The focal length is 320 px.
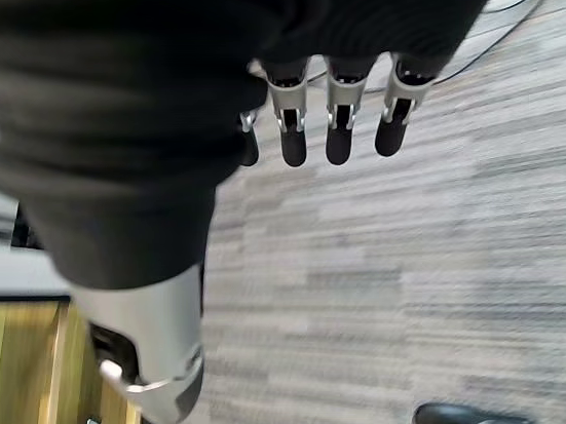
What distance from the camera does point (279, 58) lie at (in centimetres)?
7.4

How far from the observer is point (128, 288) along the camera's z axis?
5.9 cm

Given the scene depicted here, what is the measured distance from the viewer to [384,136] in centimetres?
17.3

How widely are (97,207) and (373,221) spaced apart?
2.044ft

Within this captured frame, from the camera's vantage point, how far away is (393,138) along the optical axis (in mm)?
169

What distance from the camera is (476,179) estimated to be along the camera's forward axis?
579 millimetres

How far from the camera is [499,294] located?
519 mm

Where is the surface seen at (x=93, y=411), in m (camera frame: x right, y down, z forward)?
(-0.431, 0.455, 0.701)

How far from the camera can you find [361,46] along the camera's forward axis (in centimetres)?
7.1

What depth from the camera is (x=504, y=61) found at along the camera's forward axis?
61.4 centimetres

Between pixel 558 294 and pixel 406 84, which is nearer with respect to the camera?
pixel 406 84

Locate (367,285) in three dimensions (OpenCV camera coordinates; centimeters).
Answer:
(16.1, 14.2, 61.1)

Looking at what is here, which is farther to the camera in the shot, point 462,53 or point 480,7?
point 462,53

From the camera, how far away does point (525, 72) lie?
59.3 centimetres

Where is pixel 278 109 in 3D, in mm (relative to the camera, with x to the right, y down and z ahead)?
(-2, -44, 139)

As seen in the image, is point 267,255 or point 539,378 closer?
point 539,378

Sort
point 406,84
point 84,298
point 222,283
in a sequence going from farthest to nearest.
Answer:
point 222,283
point 406,84
point 84,298

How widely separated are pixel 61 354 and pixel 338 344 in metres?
0.514

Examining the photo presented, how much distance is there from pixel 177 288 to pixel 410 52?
0.074 m

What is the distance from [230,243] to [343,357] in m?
0.367

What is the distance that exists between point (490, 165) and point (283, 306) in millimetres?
473

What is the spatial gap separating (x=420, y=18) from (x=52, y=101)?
6.5cm

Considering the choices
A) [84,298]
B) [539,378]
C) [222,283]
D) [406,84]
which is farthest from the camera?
[222,283]
